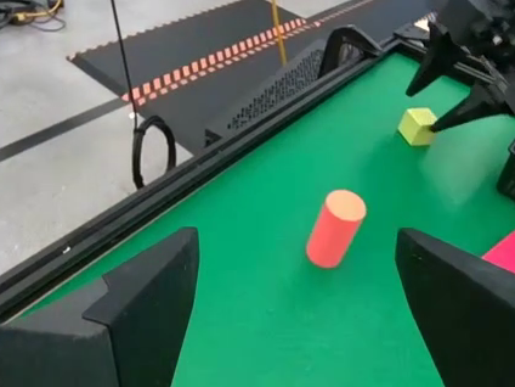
Query: The salmon-orange cylinder, left or right of the fingertips, and how much in mm?
Result: right: 44
